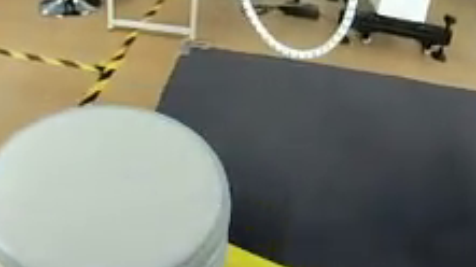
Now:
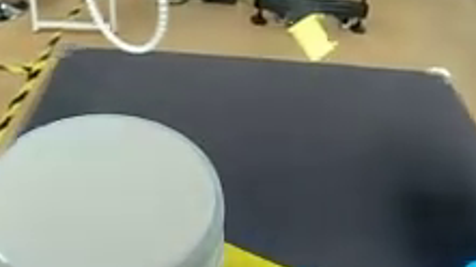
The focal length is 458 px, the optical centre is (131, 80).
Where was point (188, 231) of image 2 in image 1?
on the gripper
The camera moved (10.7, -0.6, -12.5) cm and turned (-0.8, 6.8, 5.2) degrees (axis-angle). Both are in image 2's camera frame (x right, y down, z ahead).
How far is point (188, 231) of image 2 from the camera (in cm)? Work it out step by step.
Same point in image 1: it moves with the camera, so can't triangulate
Depth ≈ 6.9 cm
